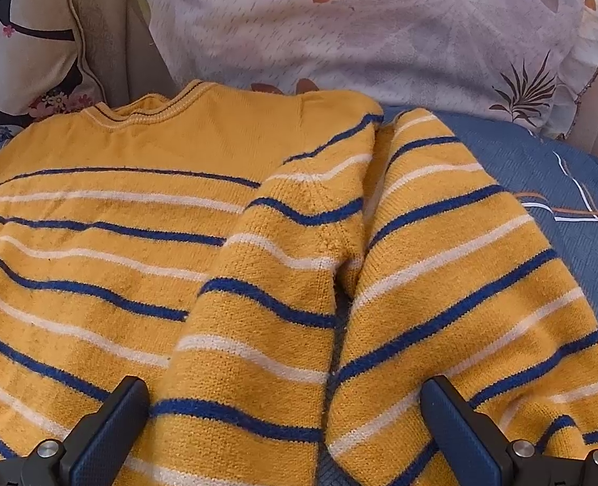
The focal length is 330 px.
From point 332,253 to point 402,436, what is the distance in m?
0.066

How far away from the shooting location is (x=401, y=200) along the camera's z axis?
12.6 cm

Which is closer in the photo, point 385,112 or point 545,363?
point 545,363

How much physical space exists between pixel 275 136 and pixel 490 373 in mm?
179

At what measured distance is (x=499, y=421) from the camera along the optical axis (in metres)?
0.085

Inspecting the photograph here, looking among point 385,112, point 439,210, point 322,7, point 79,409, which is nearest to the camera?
point 79,409

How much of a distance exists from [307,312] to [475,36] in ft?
0.877

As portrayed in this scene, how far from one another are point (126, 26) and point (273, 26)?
19.2 centimetres

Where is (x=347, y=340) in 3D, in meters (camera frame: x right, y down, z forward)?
(0.016, 0.031, 0.100)

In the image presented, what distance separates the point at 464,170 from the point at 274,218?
0.301 ft

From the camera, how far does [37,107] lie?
10.61 inches

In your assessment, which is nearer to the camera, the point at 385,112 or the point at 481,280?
the point at 481,280

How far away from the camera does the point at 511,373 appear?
0.089 meters

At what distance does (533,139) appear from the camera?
0.235 metres

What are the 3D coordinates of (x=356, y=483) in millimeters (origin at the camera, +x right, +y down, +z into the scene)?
(18, 71, 77)

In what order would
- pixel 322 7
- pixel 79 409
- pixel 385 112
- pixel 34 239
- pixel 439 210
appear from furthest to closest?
pixel 385 112, pixel 322 7, pixel 34 239, pixel 439 210, pixel 79 409

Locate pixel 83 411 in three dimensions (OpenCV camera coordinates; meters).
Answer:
(-0.077, 0.057, 0.085)

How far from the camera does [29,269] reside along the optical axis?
0.132 m

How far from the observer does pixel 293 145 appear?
0.194 metres

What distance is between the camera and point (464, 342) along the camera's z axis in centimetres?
9.5

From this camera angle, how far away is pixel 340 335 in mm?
110

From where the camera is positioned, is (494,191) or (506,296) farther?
(494,191)

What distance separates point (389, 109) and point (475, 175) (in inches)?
6.04
